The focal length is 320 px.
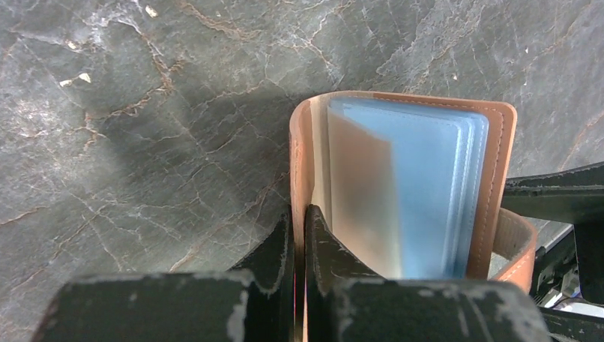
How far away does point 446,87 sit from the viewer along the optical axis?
0.192m

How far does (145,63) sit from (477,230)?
0.458 ft

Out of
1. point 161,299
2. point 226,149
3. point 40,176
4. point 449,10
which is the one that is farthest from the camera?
point 449,10

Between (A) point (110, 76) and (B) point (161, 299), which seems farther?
(A) point (110, 76)

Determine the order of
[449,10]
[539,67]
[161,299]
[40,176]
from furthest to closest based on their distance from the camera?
[539,67] > [449,10] > [40,176] > [161,299]

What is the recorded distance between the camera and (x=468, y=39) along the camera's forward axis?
0.619 feet

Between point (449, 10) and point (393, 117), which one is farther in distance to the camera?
point (449, 10)

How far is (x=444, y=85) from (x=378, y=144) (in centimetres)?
9.0

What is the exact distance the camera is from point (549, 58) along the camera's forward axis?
23.5 centimetres

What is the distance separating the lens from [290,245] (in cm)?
9.6

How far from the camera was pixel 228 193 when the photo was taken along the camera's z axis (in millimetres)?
146

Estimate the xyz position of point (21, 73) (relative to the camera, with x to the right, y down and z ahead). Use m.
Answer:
(-0.087, -0.030, 0.100)

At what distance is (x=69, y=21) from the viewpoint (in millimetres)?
102

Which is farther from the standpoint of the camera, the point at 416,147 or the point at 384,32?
the point at 384,32

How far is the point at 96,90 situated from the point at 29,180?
1.49 inches

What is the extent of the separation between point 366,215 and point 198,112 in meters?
0.083

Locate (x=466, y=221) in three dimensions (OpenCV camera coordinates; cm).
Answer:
(6.4, 2.0, 12.5)

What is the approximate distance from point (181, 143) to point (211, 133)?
1.3cm

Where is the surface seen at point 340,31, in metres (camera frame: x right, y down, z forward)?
(0.018, -0.064, 0.148)

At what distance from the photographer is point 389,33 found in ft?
0.528

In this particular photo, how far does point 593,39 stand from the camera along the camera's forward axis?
0.257m

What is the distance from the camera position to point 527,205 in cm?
13.7
